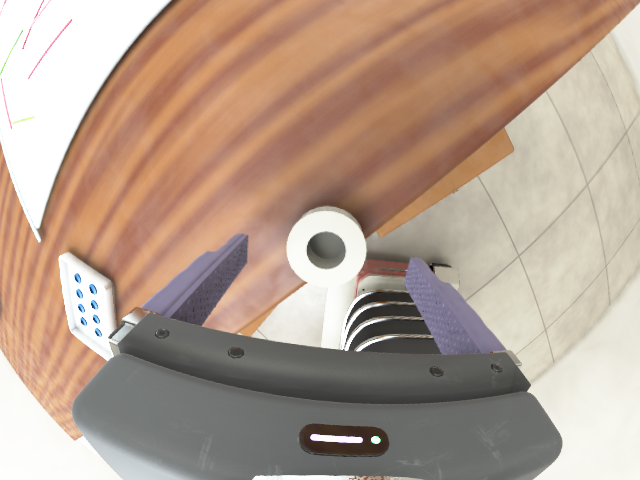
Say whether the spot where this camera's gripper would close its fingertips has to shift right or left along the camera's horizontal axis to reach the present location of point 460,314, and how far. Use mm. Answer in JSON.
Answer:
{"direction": "right", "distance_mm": 66}

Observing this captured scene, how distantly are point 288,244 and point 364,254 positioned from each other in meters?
0.065

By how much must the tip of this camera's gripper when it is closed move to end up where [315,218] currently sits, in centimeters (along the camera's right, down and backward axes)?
(-1.0, -3.4, -1.1)

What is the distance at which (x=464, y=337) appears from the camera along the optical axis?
10.9 cm

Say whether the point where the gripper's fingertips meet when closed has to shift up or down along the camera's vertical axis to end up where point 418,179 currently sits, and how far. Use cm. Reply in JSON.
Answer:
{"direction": "up", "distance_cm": 7.1}

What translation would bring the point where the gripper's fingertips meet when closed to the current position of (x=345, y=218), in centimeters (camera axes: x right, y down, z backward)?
(1.4, -3.3, -0.9)

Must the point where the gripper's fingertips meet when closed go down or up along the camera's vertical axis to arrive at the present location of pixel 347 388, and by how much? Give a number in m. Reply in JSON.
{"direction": "down", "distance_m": 0.022}

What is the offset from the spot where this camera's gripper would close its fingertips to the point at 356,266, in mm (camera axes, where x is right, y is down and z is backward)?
(25, 7, -19)

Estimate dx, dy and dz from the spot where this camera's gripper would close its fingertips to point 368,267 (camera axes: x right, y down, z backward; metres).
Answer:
(0.161, 0.079, -0.702)

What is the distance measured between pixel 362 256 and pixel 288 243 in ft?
0.209

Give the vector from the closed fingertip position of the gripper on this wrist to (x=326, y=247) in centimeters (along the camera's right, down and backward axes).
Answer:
(-0.1, -0.9, -4.4)

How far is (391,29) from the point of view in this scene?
18.9 cm

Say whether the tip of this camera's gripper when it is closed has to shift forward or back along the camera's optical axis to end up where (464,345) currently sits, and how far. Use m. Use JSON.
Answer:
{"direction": "back", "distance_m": 0.101}

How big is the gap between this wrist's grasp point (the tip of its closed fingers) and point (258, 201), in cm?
9.1

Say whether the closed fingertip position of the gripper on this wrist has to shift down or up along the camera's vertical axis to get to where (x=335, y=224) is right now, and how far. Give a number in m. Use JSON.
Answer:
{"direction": "up", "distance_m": 0.029}

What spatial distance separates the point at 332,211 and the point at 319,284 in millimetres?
66

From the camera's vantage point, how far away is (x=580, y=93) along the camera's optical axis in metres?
0.742

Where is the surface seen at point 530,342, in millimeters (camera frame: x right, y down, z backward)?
(1223, 596, -1135)

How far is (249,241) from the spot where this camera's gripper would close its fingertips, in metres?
0.091

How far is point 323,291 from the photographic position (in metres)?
1.126
